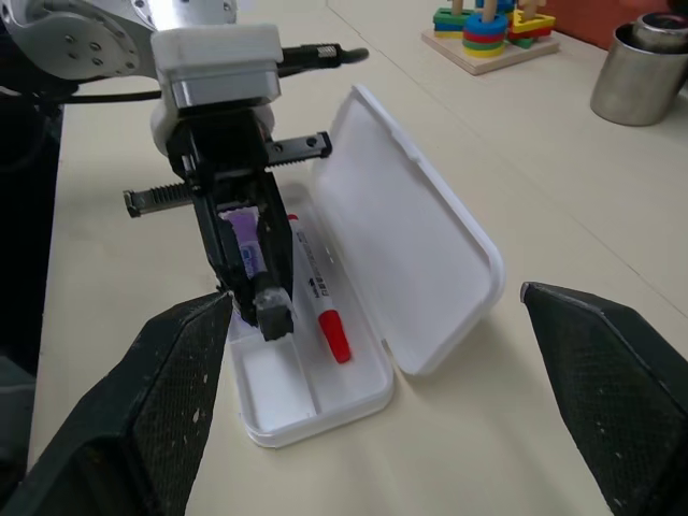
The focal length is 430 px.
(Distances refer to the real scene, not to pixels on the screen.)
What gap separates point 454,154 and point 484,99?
0.111m

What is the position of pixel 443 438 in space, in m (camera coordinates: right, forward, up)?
(0.055, 0.222, -0.095)

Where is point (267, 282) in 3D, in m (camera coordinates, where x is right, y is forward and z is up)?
(-0.035, 0.208, -0.012)

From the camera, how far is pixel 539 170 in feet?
1.222

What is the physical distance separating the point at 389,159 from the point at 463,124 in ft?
0.659

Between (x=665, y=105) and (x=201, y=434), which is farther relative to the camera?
(x=665, y=105)

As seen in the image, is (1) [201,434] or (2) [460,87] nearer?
(1) [201,434]

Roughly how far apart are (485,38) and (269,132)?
0.383 m

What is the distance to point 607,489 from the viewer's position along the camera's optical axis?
0.234 ft

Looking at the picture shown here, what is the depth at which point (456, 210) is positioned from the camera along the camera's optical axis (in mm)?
200

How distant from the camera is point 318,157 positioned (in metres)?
0.228

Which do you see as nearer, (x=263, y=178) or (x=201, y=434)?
(x=201, y=434)

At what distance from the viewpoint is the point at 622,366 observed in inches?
2.67

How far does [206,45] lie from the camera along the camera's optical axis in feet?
0.490

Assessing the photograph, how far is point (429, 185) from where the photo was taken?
229mm

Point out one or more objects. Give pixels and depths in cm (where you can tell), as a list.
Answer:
- red marker (321,297): 28.4 cm
- purple marker (245,243)

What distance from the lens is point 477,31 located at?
48.1 centimetres
